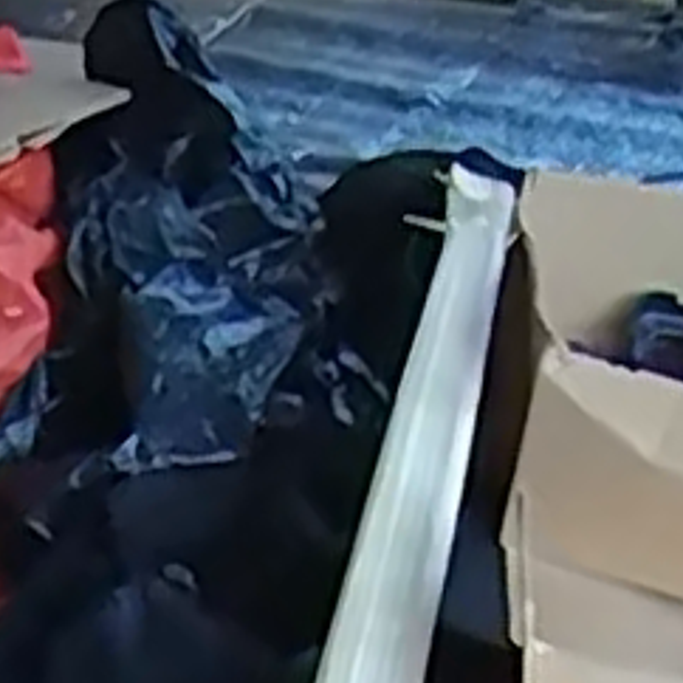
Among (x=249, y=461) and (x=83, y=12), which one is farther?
(x=83, y=12)

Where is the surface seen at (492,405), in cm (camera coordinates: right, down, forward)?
(6.4, 2.7, 69.6)

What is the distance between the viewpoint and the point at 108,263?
871mm

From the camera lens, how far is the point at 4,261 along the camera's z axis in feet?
2.62

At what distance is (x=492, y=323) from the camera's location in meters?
0.72

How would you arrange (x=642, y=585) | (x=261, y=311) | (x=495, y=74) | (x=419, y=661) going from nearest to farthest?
(x=419, y=661)
(x=642, y=585)
(x=261, y=311)
(x=495, y=74)

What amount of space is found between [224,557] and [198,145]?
332 mm

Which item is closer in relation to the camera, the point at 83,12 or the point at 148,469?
the point at 148,469

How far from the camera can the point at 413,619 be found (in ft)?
1.76

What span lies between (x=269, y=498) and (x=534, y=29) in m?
0.82

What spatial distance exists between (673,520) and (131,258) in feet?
1.16

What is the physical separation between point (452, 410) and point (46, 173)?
0.37m

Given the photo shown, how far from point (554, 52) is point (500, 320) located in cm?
71.7

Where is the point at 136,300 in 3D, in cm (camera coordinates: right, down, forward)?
(-10.5, -2.1, 82.4)

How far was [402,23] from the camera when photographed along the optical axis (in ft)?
4.70

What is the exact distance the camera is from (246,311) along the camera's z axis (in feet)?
2.77

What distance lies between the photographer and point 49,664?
1.999 ft

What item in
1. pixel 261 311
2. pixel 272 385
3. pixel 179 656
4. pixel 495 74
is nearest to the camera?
pixel 179 656

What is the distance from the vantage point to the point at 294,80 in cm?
135.7

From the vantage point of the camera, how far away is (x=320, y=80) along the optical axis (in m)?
1.36

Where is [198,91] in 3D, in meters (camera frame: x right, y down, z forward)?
(-0.084, -0.148, 0.947)

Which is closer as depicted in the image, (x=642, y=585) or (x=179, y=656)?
(x=179, y=656)

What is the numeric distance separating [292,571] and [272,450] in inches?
2.87
